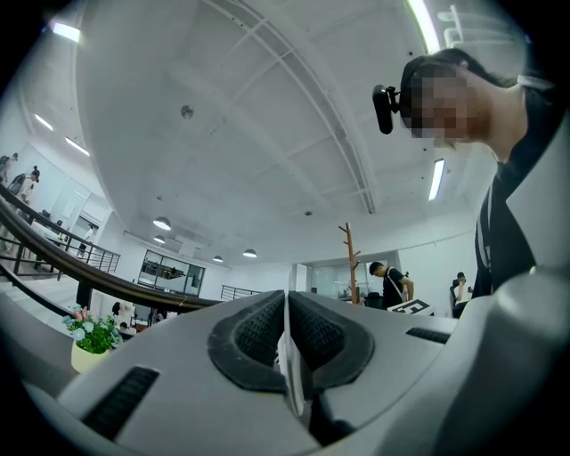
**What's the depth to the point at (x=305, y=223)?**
Depth: 201.7 in.

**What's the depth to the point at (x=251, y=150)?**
Depth: 102.9 in.

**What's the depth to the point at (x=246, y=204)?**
Depth: 167.8 in.

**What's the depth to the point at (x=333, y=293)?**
Depth: 204.9 in.

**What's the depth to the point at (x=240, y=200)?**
Depth: 163.0 in.

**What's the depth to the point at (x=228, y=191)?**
Depth: 147.8 in.

